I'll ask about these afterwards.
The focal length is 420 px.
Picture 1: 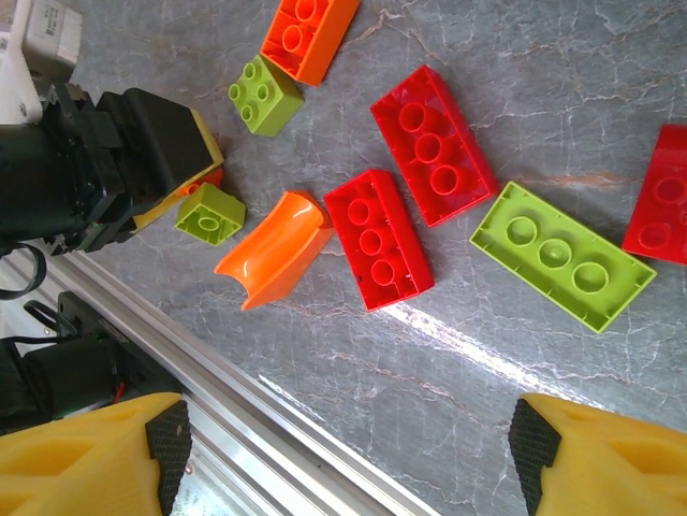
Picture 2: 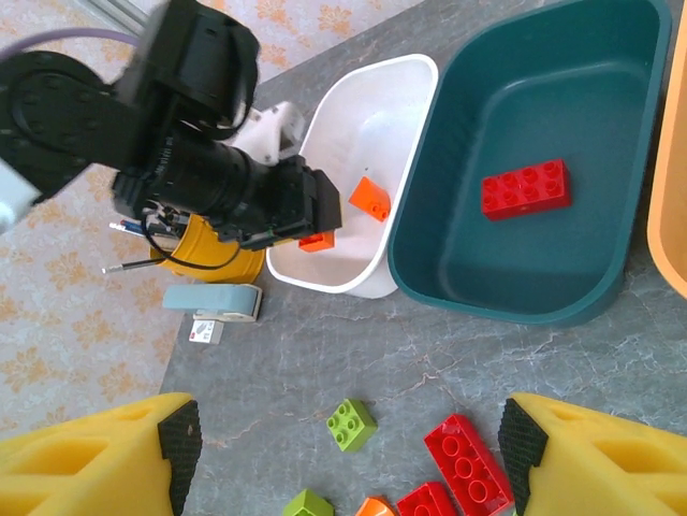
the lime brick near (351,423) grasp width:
39 millimetres
